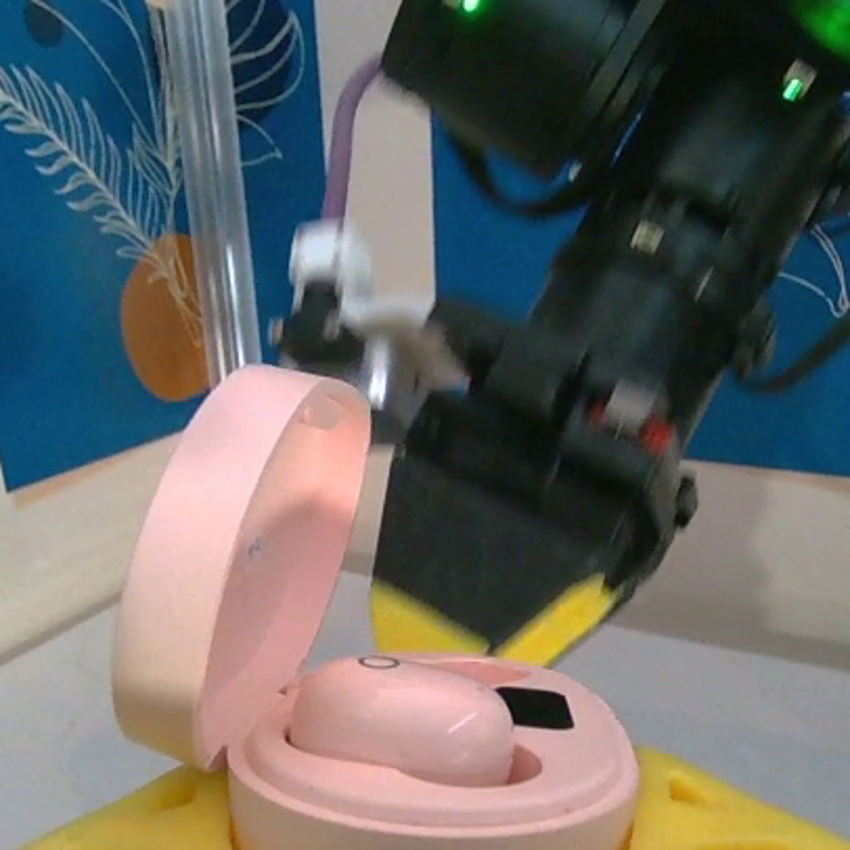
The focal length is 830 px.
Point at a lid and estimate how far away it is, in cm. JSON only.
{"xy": [210, 528], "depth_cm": 6.8}
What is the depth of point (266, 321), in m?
0.85
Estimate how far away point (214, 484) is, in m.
0.07
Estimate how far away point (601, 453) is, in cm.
18.4
